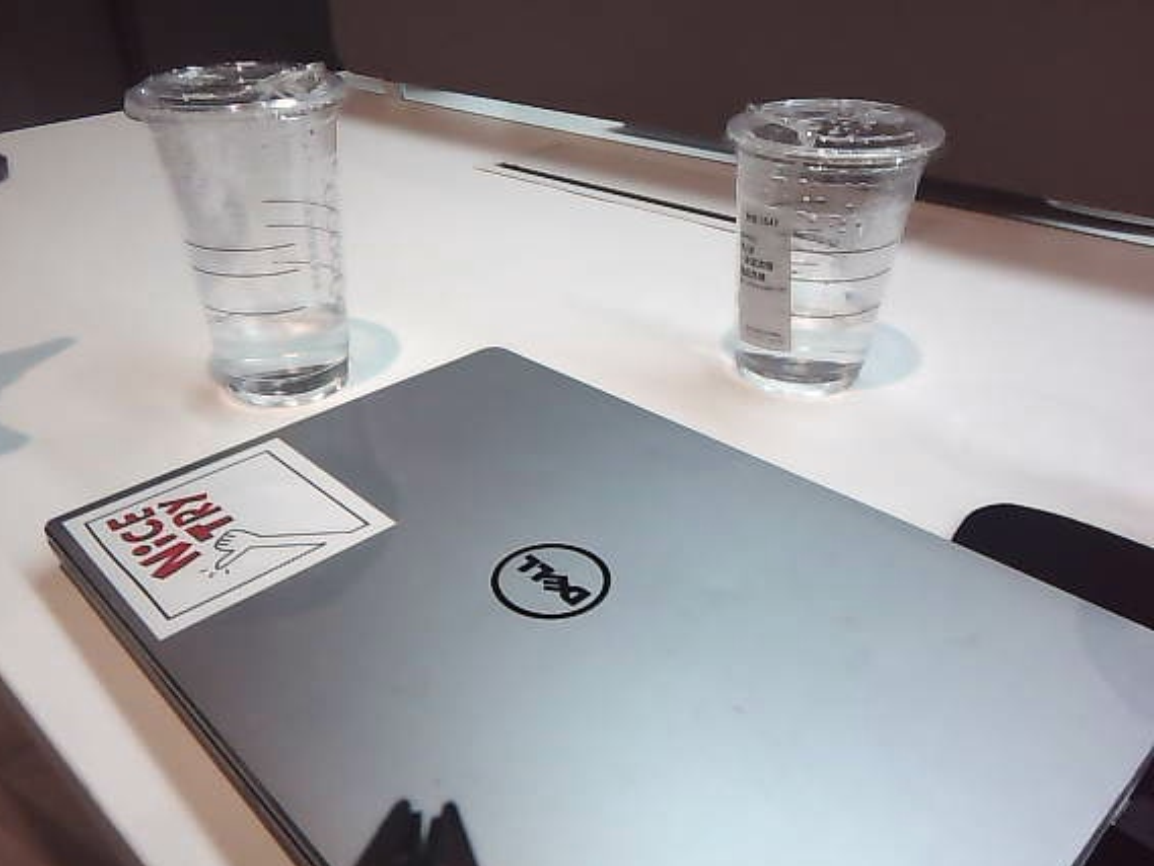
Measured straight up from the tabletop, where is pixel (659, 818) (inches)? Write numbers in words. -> One inch
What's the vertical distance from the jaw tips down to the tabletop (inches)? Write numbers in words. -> Five inches
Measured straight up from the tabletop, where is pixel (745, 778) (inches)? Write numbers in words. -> One inch
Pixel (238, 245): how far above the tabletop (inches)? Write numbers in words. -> Three inches
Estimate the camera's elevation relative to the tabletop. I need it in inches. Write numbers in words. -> Nine inches
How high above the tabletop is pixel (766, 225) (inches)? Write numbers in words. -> Three inches
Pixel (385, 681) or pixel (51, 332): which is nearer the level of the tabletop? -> Pixel (51, 332)
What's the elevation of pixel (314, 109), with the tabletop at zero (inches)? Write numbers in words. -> Five inches
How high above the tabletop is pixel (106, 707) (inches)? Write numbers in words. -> Zero inches
